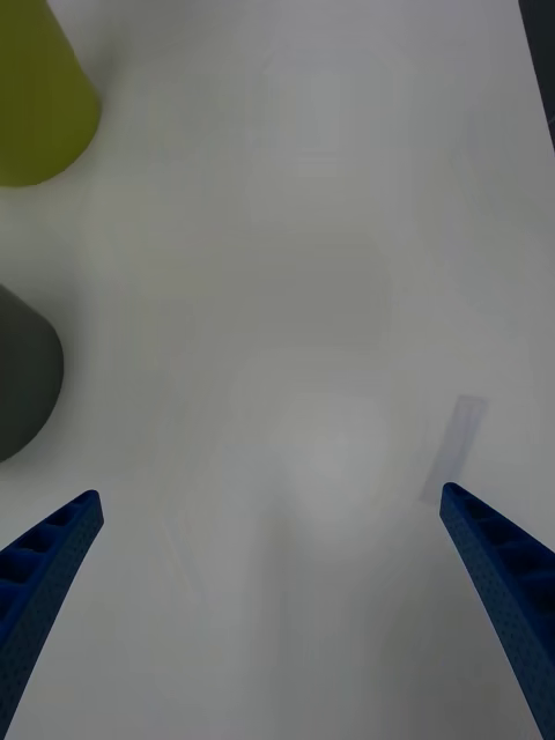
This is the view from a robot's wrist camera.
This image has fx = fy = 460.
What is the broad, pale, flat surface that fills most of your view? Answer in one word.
Table

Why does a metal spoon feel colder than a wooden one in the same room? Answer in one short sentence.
Metal conducts heat away from your hand faster than wood does.

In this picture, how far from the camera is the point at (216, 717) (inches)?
11.7 inches

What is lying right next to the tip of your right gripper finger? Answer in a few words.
A thin translucent strip

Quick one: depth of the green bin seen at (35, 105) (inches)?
16.5 inches

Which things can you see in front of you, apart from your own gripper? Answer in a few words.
Yellow-green container, dark grey container, translucent strip, white table

